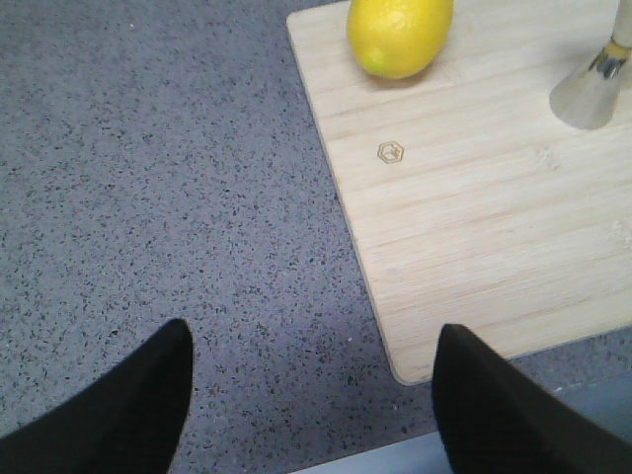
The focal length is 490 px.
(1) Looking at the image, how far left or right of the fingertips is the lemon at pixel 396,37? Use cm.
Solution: Right 5.2 cm
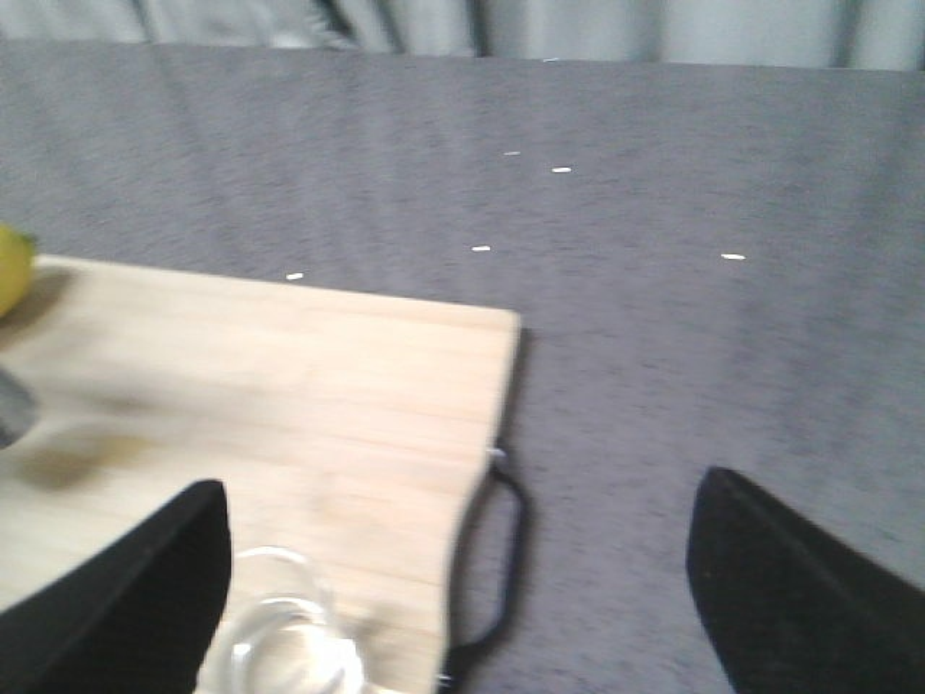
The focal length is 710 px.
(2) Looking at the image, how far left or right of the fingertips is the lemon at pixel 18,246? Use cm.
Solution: Left 24.2 cm
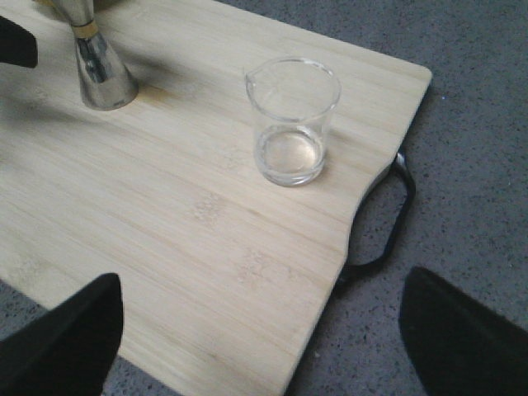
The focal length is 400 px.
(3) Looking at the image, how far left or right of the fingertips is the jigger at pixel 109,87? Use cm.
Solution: Left 10.4 cm
